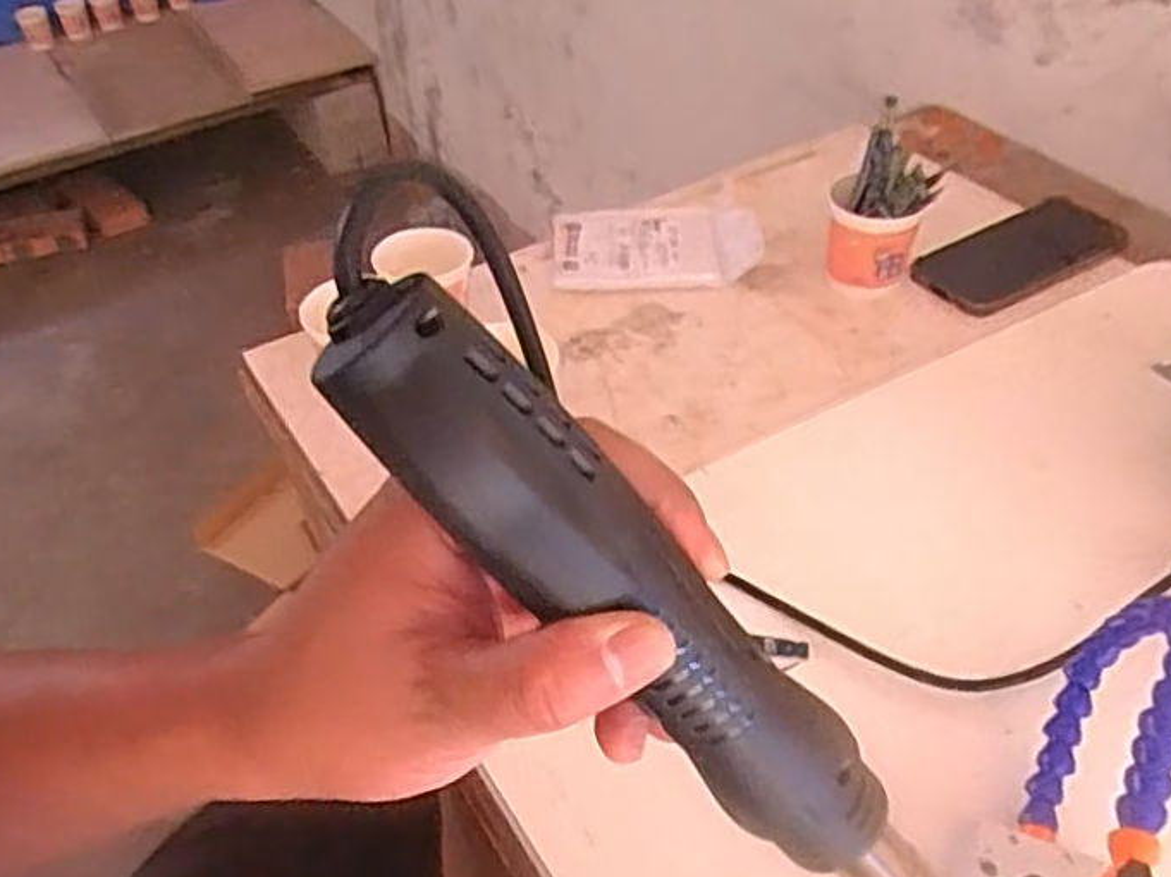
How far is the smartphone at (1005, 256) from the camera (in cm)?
77.9
